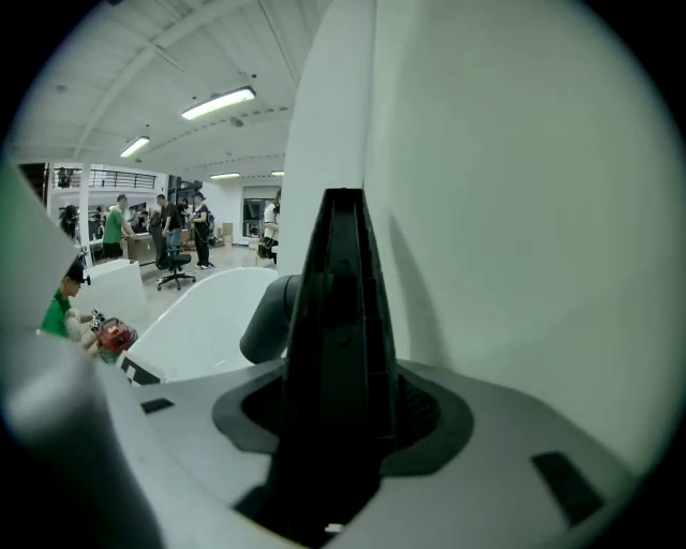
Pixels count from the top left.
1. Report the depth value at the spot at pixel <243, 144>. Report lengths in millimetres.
~2965 millimetres
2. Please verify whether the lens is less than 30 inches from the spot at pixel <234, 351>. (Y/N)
N
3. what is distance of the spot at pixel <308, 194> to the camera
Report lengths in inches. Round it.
~15 inches
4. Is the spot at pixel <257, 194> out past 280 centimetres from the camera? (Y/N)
Y
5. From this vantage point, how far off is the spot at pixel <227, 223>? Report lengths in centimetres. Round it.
~576 centimetres
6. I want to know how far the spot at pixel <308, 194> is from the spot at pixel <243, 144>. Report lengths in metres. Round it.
~4.67 metres
